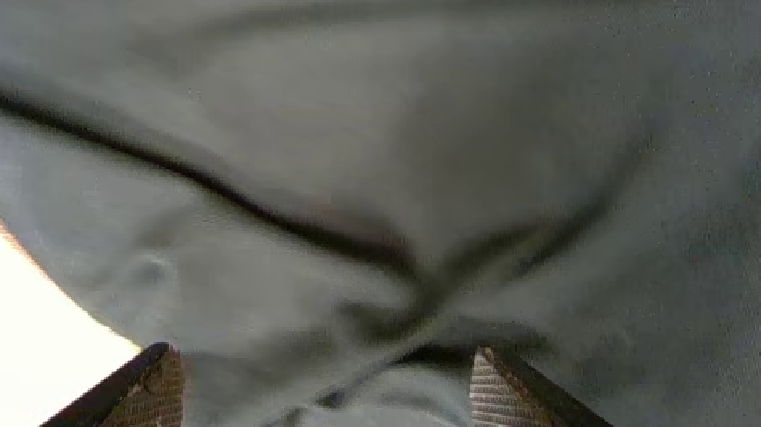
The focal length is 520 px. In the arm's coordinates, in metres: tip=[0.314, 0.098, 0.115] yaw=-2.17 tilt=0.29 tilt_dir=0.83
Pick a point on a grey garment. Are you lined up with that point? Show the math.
Grey garment: at (368, 134)
Where the gripper would land: (418, 155)
Offset right in the image ≈ -0.021 m
Offset up in the image ≈ 0.008 m
Image right, in the arm's axes = (cos(yaw), sin(yaw)) = (cos(-2.17), sin(-2.17)) = (-0.564, -0.826)
Image up, in the arm's axes = (-sin(yaw), cos(yaw)) = (0.826, -0.564)
Move = offset right × image right + offset up × image up = -0.021 × (-0.564, -0.826) + 0.008 × (0.826, -0.564) = (0.018, 0.013) m
New position = tip + move = (0.314, 0.098) + (0.018, 0.013) = (0.332, 0.111) m
Distance to move = √(0.018² + 0.013²) = 0.022 m
Lined up (within 0.02 m)? 0.022 ≥ 0.02, so no
